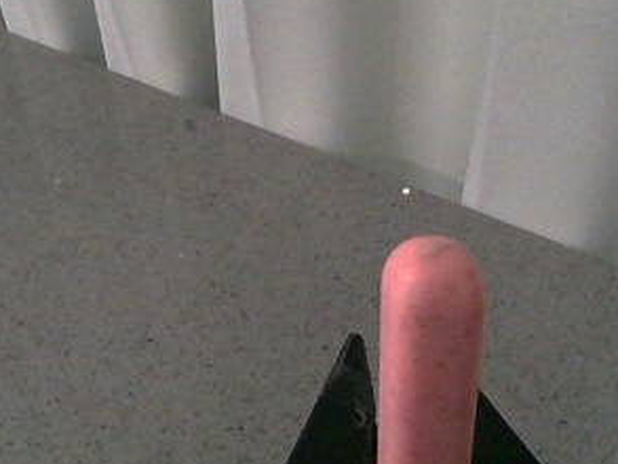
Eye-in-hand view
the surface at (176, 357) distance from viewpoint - 46 centimeters
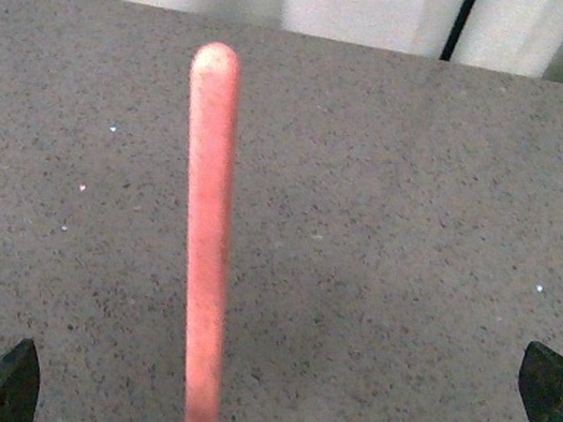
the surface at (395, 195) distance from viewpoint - 34 centimeters
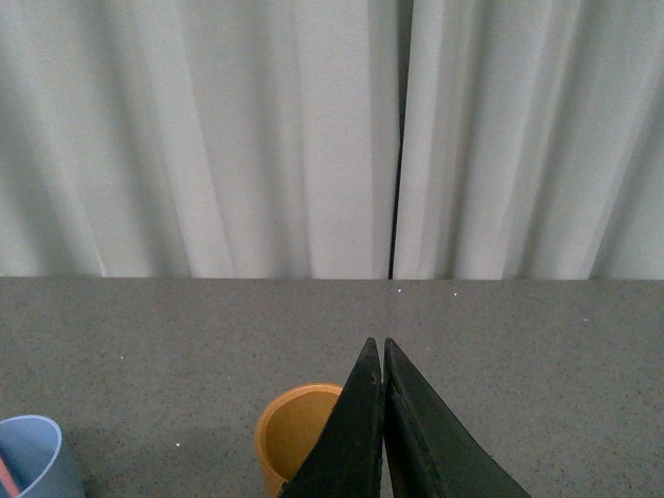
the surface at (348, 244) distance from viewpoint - 63 centimeters
